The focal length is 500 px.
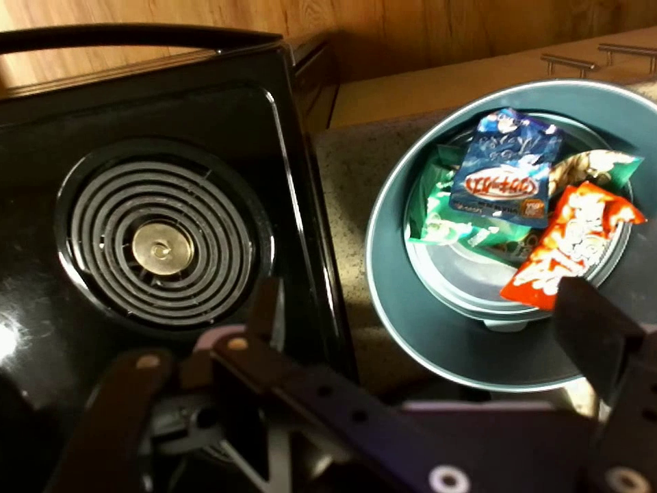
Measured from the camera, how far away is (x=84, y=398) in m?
0.613

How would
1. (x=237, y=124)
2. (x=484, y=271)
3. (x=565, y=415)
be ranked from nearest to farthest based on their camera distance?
(x=565, y=415), (x=237, y=124), (x=484, y=271)

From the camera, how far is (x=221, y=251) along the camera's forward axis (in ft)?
1.691

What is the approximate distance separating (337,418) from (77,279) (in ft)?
1.729

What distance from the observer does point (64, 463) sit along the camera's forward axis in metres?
0.081

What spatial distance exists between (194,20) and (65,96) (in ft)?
2.936

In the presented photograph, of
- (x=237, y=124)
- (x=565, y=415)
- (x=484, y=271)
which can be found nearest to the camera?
(x=565, y=415)

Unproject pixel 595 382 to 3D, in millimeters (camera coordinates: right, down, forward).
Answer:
(73, 37, 137)

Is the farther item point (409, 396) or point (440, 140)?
point (409, 396)

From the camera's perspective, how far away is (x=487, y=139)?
0.462 m

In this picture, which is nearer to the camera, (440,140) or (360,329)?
(440,140)

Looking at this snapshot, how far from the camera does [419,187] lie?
474mm

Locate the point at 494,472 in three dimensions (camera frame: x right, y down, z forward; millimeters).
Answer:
(27, 36, 81)

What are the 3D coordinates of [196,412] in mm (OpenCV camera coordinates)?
(-30, 37, 113)

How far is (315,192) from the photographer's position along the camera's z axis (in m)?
0.496

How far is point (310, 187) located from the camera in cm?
48.7

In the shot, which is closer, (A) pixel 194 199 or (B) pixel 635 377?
(B) pixel 635 377

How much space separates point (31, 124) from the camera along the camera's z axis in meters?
0.482

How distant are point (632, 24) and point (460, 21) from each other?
41.4 cm

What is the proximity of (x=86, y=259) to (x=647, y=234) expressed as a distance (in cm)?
56.6

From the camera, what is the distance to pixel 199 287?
533 mm

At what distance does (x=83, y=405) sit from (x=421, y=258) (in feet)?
1.468

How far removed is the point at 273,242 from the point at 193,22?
3.173 ft
